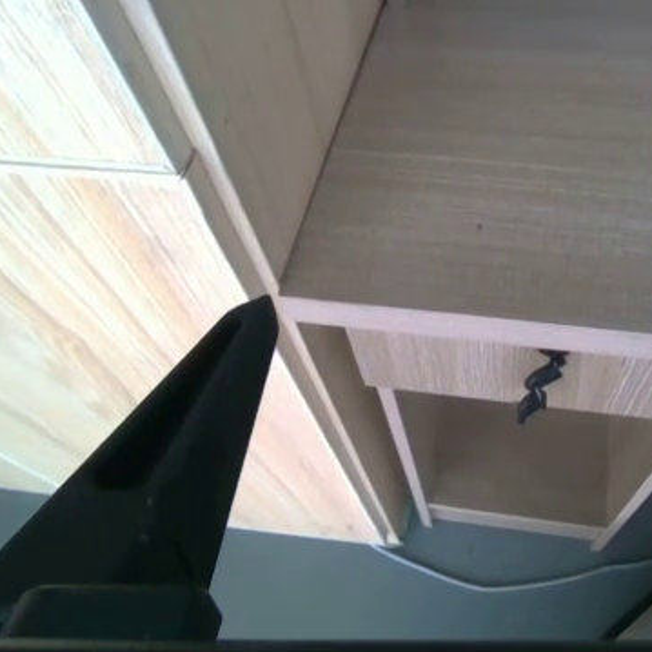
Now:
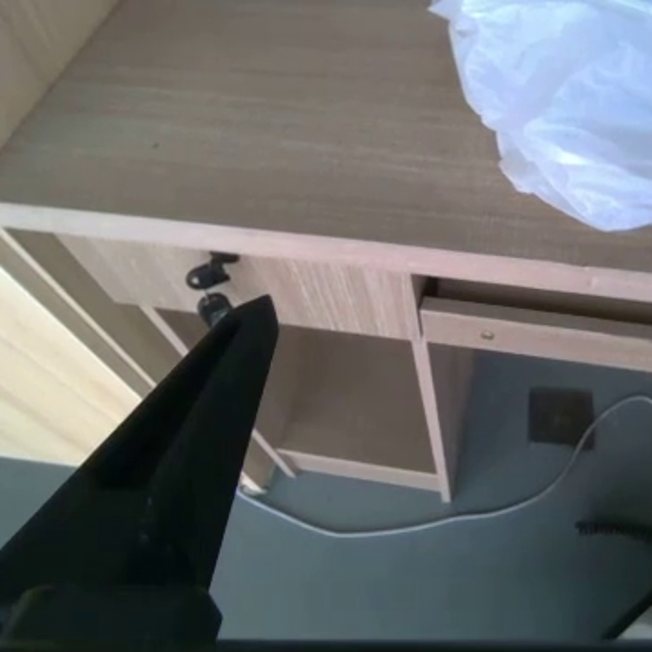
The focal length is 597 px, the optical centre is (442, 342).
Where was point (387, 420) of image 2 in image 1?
[540, 469]
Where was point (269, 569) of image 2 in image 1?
[418, 630]
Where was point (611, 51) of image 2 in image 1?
out of view
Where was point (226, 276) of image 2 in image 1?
[559, 374]
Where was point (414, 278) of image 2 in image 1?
out of view
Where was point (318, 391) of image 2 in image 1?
[461, 438]
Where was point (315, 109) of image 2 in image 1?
[646, 181]
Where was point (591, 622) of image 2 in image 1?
out of view
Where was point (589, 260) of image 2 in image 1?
out of view
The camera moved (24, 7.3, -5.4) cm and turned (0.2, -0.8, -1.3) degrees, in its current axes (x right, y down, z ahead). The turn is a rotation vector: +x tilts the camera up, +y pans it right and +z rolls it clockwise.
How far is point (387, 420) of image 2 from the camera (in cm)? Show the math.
Match in image 1: (540, 469)
Lens distortion: small
Without the rotation = (540, 469) rotated by (-0.2, 0.8, 1.3) degrees = (546, 474)
Shift in x = 546 - 387 = 159 px
Pixels from centre = 546 - 442 = 104 px
Depth = (focal length · move right - pixels from centre · move ahead) / shift = (597 · 24 - 104 · (-5.4)) / 159 = (14328 - (-561.6)) / 159 = 14889.6 / 159 = 93.6 cm
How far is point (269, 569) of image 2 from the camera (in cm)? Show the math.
Match in image 1: (418, 630)
Lens distortion: small
Without the rotation = (418, 630) rotated by (-0.2, 0.8, 1.3) degrees = (420, 632)
Shift in x = 420 - 269 = 151 px
Pixels from centre = 420 - 442 = -22 px
Depth = (focal length · move right - pixels from centre · move ahead) / shift = (597 · 24 - (-22) · (-5.4)) / 151 = (14328 - 118.8) / 151 = 14209.2 / 151 = 94.1 cm
